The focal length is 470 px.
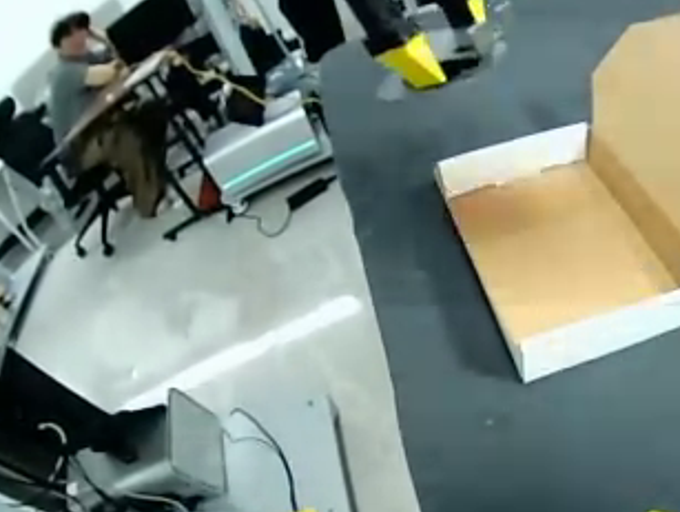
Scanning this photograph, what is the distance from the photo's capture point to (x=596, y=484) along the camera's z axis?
0.215 m

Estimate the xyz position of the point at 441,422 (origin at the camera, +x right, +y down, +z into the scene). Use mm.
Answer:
(64, 108, 284)

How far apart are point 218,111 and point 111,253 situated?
0.919 meters

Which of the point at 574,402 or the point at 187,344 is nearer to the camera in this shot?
the point at 574,402

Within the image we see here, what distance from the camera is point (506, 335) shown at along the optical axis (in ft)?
0.957

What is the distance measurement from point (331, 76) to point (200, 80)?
2.198 meters

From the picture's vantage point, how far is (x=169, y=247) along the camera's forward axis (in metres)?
2.097

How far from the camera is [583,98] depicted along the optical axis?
1.513 ft

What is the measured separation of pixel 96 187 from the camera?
7.739 ft

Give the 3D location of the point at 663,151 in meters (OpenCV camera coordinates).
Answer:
(0.232, -0.090, 0.282)

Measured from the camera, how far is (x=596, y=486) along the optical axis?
0.214 meters

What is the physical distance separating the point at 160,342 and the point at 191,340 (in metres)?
0.178

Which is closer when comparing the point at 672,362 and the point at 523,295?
the point at 672,362

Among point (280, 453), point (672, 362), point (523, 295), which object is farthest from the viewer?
point (280, 453)

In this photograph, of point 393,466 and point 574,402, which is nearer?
point 574,402

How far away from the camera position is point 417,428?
287mm

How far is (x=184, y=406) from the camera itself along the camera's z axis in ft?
3.456

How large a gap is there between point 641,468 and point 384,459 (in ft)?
2.981

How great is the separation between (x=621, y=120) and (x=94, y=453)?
1225mm

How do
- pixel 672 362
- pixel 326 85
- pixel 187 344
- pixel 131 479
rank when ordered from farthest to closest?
pixel 187 344
pixel 131 479
pixel 326 85
pixel 672 362

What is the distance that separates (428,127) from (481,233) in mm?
191

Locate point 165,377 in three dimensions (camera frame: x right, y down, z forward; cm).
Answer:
(-65.1, 39.7, 156.0)

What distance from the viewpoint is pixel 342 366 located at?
1275mm
